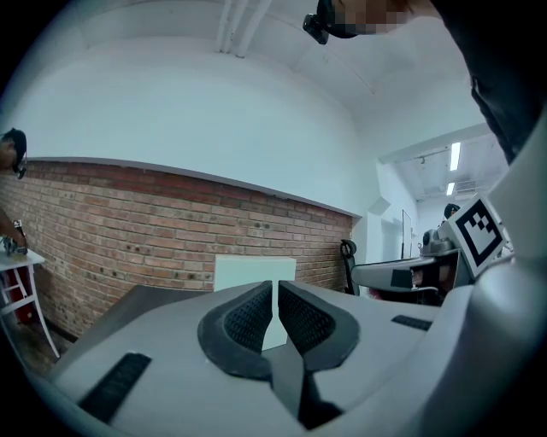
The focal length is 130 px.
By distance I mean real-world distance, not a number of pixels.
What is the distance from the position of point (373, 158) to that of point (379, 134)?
0.390 m

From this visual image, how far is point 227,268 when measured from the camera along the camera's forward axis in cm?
30.6

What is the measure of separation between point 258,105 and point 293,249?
45.02 inches

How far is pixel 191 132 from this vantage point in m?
0.573

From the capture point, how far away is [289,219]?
98.5 centimetres

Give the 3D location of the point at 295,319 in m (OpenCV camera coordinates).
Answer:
(0.015, 0.074, 0.079)

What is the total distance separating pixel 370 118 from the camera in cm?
126.9

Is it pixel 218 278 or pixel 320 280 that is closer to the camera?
pixel 218 278

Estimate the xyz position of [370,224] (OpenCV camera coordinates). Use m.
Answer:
(1.070, 0.070, 1.250)

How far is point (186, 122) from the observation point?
560 mm

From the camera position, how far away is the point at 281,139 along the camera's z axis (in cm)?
84.7

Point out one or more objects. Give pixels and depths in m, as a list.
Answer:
- white slab (254, 273): 0.338 m

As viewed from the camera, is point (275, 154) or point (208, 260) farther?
point (275, 154)

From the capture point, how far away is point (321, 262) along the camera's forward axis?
1115mm

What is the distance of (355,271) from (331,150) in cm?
129.3

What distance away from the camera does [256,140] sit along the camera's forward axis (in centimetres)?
75.6

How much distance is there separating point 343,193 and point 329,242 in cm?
49.1

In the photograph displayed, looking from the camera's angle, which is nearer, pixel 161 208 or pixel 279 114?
pixel 161 208
